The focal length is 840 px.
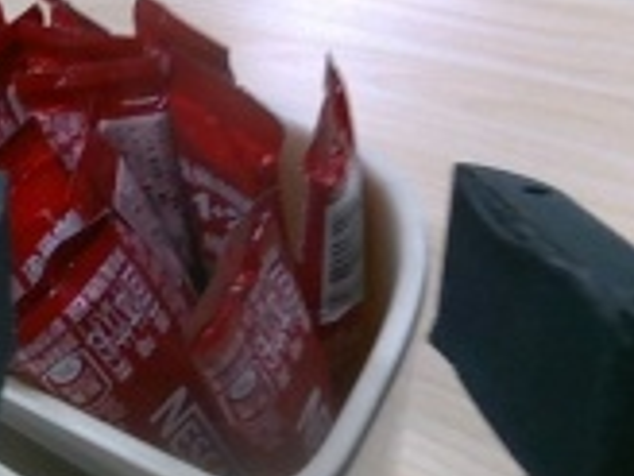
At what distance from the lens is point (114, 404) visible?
0.13m

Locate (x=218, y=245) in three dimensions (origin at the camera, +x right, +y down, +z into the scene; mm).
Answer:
(-19, 1, 162)

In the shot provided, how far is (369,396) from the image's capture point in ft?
0.40

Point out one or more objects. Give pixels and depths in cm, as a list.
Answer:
- worktop (539, 87): 38.7 cm
- white container (345, 416): 12.2 cm

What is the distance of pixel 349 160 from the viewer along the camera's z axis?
136 mm

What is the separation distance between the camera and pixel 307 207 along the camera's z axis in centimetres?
13.7

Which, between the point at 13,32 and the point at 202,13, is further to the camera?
the point at 202,13

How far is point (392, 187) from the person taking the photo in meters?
0.15

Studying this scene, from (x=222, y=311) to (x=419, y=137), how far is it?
26.5cm

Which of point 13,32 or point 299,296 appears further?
point 13,32

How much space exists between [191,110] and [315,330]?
44 mm

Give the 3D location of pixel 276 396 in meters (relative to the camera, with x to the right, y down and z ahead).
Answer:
(-0.007, 0.024, 0.128)

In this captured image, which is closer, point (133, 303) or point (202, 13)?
point (133, 303)

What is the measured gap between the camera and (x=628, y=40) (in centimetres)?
40.8

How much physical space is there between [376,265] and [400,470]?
0.13 metres

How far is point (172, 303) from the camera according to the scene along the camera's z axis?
0.474 feet

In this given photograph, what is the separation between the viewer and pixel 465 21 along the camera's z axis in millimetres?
425
